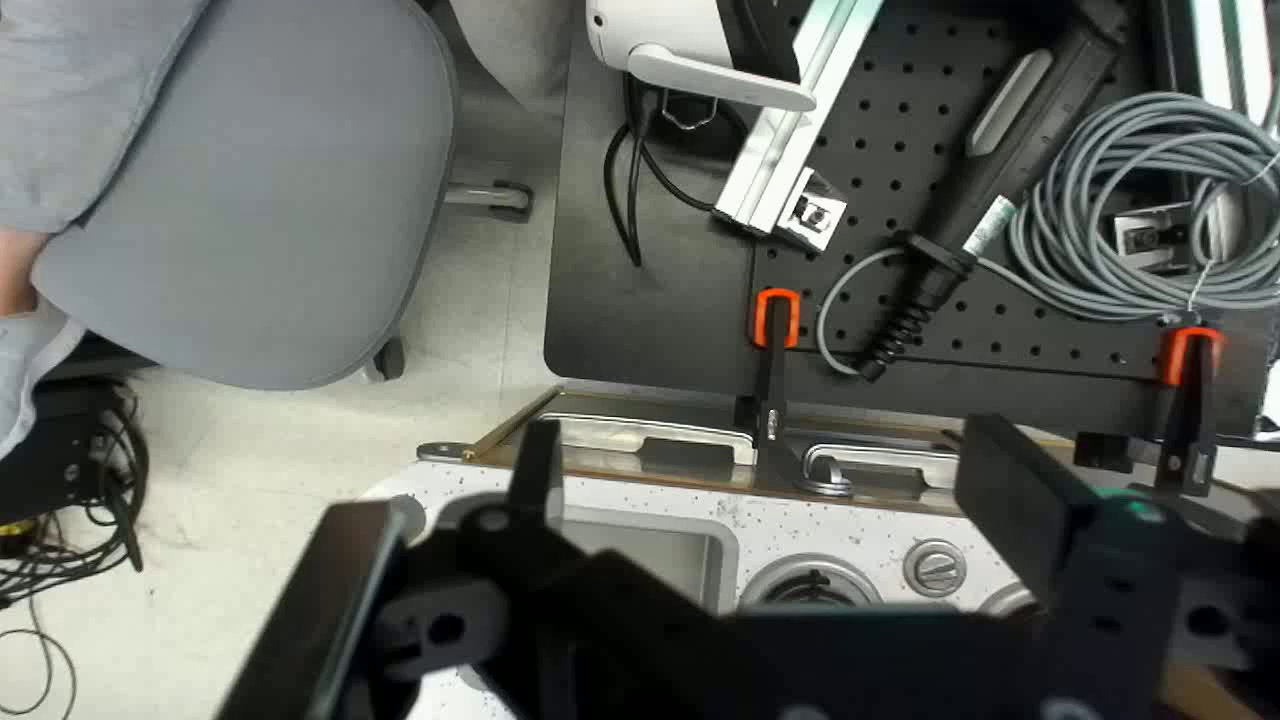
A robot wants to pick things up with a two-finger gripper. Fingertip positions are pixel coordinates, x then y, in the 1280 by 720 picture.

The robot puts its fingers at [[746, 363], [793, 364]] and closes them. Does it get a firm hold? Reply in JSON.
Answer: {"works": true}

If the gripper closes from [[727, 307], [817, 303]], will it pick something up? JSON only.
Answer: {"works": false, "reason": "off_balance"}

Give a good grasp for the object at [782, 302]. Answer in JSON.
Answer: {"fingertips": [[744, 364], [796, 368]]}

